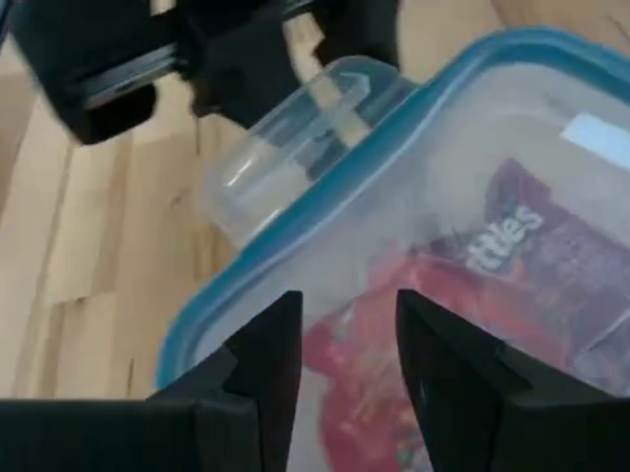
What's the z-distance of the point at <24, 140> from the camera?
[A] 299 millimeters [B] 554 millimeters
A
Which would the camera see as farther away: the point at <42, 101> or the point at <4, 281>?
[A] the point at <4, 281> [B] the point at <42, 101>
B
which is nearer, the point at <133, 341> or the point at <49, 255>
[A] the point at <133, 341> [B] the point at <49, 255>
A
